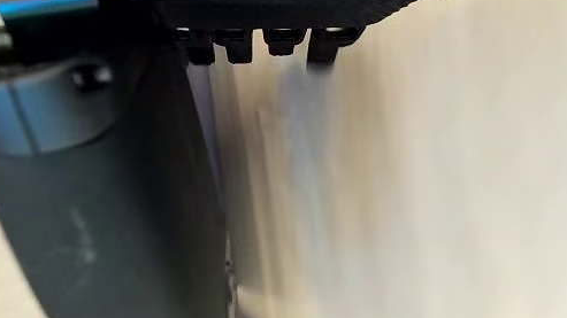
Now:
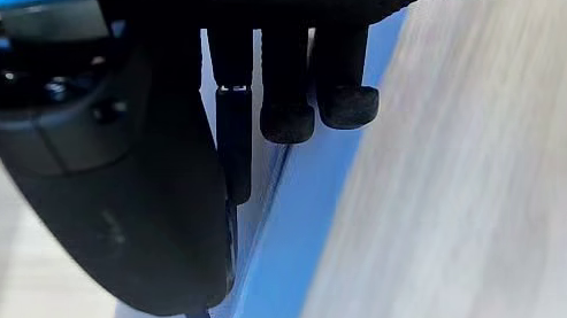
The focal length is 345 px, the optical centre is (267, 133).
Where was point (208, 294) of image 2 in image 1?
on the gripper
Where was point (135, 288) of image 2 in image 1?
on the gripper
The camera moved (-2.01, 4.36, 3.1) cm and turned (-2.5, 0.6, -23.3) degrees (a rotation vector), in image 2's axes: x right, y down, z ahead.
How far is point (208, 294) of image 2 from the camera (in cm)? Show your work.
Same point in image 1: it moves with the camera, so can't triangulate
Depth by eye ≈ 7.9 cm
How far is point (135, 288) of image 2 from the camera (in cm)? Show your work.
Same point in image 1: it moves with the camera, so can't triangulate
Depth by eye ≈ 6.9 cm
